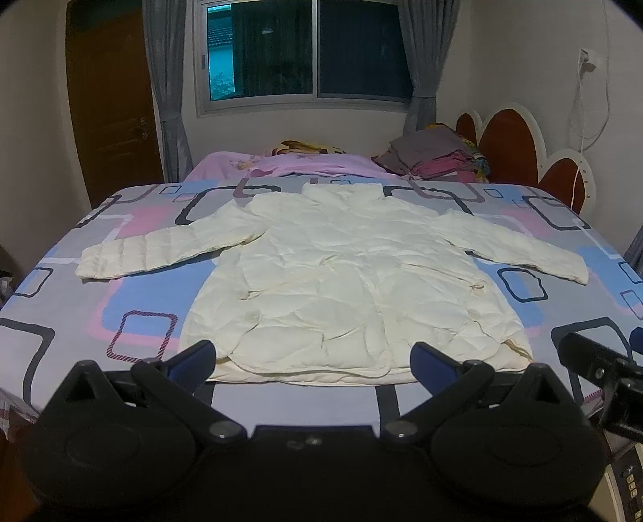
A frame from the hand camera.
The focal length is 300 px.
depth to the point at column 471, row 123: 70.7 inches.
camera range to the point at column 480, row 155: 63.0 inches.
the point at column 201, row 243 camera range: 23.1 inches.
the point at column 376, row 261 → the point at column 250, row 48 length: 82.6 inches.
